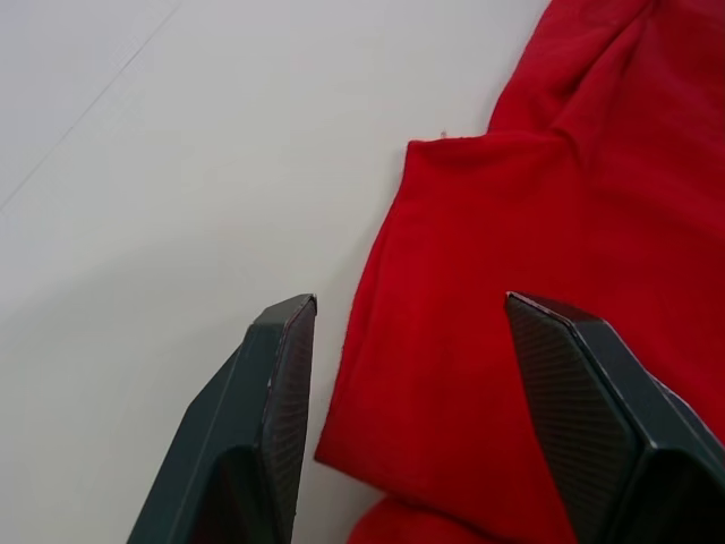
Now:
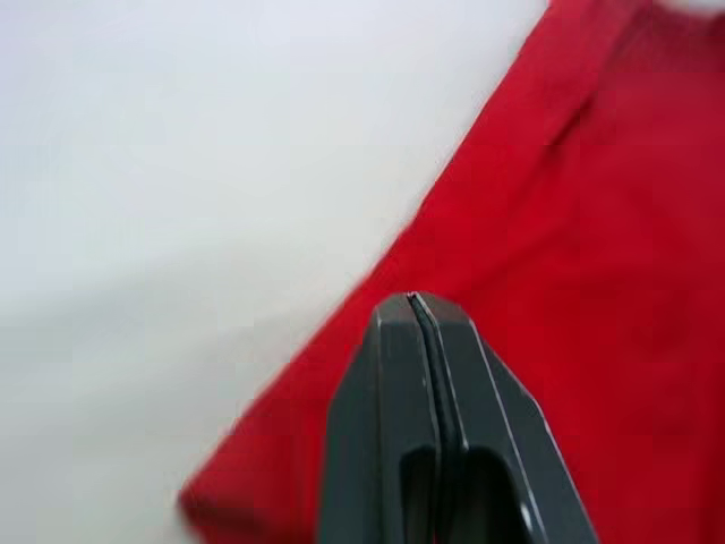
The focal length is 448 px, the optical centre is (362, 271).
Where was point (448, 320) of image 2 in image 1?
on the gripper
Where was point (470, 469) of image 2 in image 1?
on the gripper
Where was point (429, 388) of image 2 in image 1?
on the gripper
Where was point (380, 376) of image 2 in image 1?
on the gripper
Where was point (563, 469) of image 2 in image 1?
on the gripper
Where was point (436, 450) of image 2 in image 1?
on the gripper
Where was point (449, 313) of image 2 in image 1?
on the gripper
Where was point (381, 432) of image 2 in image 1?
on the gripper
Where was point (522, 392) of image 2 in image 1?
on the gripper
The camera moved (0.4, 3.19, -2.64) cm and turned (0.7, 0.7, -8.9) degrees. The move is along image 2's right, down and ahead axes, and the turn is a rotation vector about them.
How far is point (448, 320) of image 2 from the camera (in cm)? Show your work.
Match in image 1: it moves with the camera, so can't triangulate
Estimated depth ≈ 7.2 cm
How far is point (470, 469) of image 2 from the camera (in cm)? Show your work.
Match in image 1: it moves with the camera, so can't triangulate
Estimated depth ≈ 5.8 cm
